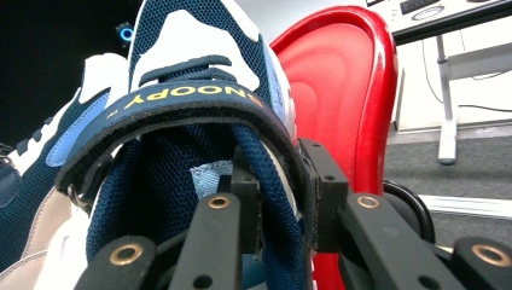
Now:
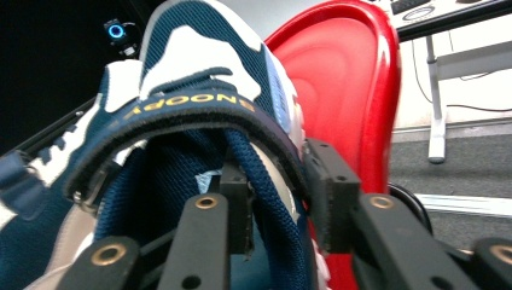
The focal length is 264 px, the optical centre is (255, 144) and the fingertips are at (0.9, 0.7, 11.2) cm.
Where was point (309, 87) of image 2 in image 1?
[310, 90]
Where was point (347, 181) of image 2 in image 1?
[334, 181]
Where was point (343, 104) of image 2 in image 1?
[341, 106]
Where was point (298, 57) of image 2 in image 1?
[300, 61]
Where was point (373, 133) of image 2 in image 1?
[369, 134]
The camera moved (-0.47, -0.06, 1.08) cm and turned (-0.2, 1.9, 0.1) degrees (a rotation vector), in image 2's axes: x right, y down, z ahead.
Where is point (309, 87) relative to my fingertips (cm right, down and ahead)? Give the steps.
Same point in image 1: (310, 90)
Lens distortion: small
With the camera's turn undone = (310, 90) rotated by (0.2, -1.9, -0.1) degrees = (301, 89)
Shift in x = 301 - 309 = -8 px, too small to triangulate
Depth by eye ≈ 21.5 cm
Right of the camera = (x - centre x) · depth / focal length = (309 - 255) · 21.5 / 264 = 4.4 cm
Down from the camera = (y - centre y) · depth / focal length = (87 - 144) · 21.5 / 264 = -4.6 cm
Offset = (right, down, depth) - fingertips = (4.4, -4.6, 21.5) - (0.9, 0.7, 11.2) = (3.5, -5.3, 10.3) cm
Between the fingers? no
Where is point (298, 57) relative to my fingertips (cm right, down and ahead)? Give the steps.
Same point in image 1: (300, 61)
Lens distortion: small
With the camera's turn undone = (300, 61) rotated by (0.2, -1.9, -0.1) degrees = (291, 60)
Shift in x = 291 - 298 = -7 px, too small to triangulate
Depth by eye ≈ 23.0 cm
Right of the camera = (x - centre x) · depth / focal length = (298 - 255) · 23.0 / 264 = 3.7 cm
Down from the camera = (y - centre y) · depth / focal length = (57 - 144) · 23.0 / 264 = -7.6 cm
Offset = (right, down, depth) - fingertips = (3.7, -7.6, 23.0) - (0.9, 0.7, 11.2) = (2.8, -8.3, 11.8) cm
Between the fingers? no
